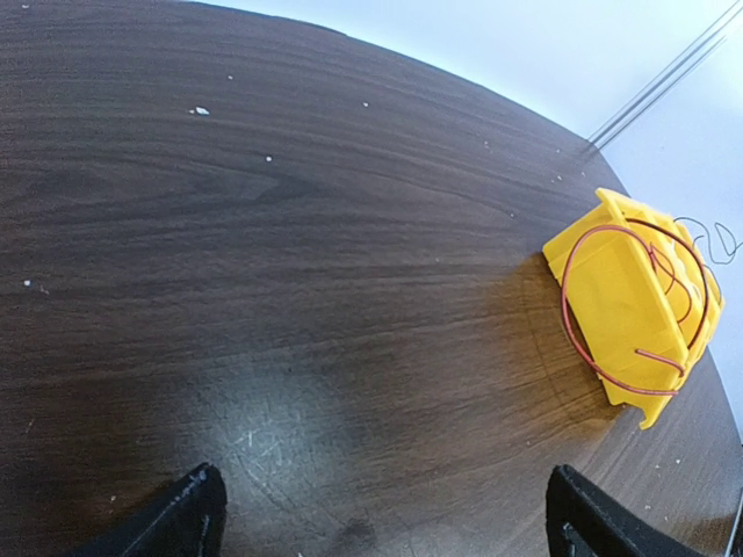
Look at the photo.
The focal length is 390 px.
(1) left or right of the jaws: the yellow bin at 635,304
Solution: Right.
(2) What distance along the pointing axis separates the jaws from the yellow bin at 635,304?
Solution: 16 cm.
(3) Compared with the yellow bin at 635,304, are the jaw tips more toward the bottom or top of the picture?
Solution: Bottom.
